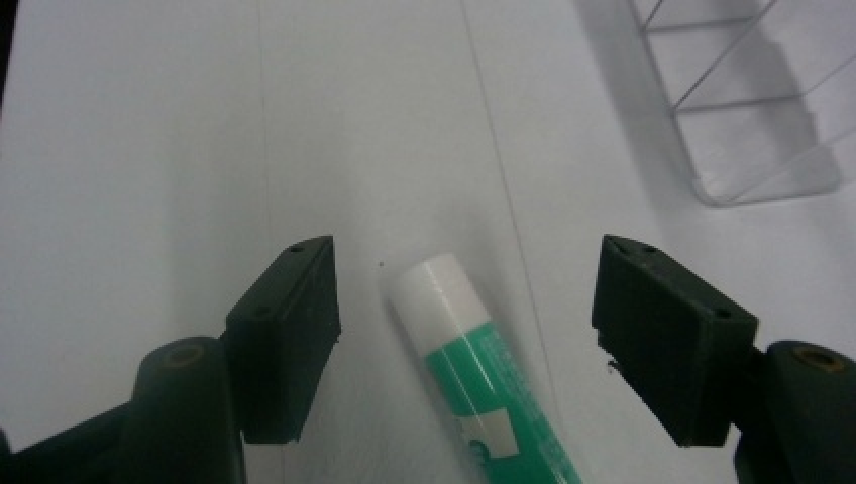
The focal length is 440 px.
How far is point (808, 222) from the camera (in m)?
0.167
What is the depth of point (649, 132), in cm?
17.7
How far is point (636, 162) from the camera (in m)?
0.173
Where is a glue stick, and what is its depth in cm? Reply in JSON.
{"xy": [473, 353], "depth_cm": 12.6}
